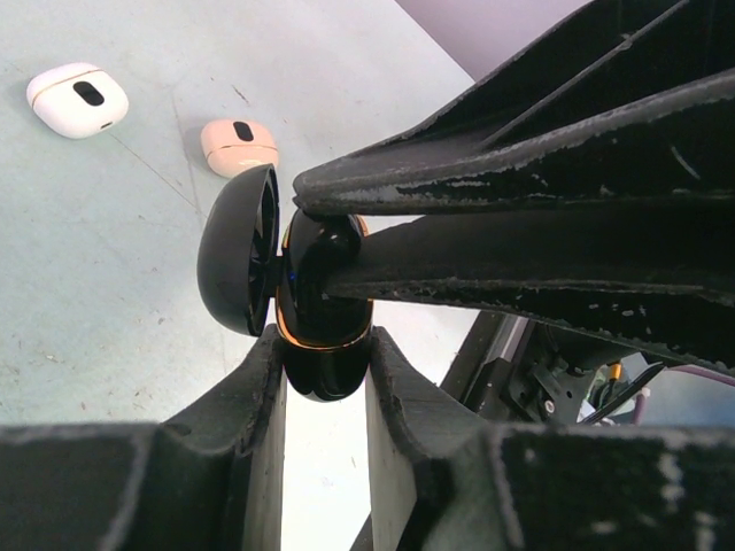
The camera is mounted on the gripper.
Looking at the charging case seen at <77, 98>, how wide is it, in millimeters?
51 mm.
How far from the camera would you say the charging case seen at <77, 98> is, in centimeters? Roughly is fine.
30 cm.
